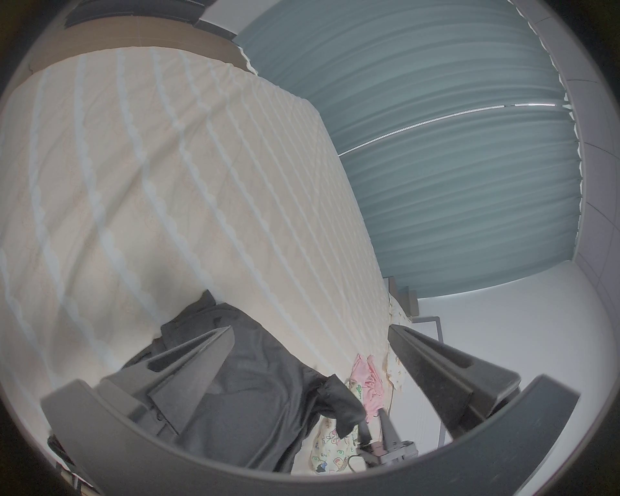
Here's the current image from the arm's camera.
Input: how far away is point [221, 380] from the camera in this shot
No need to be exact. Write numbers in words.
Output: seventeen centimetres
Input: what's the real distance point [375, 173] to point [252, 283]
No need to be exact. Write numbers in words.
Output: one hundred thirty-three centimetres
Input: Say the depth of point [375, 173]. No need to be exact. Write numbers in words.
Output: one hundred twenty-four centimetres
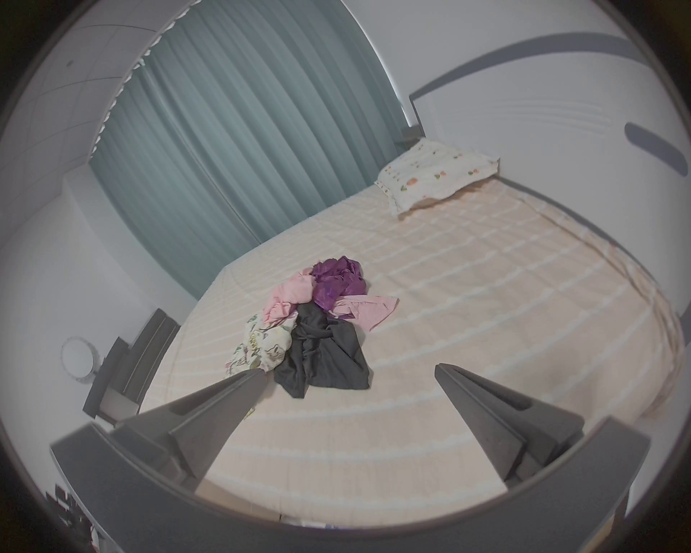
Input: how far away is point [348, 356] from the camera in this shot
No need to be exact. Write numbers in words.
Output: thirty-five centimetres
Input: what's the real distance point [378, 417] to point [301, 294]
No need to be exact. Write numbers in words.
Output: thirty-one centimetres
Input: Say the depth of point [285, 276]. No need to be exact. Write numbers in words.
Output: seventy-eight centimetres
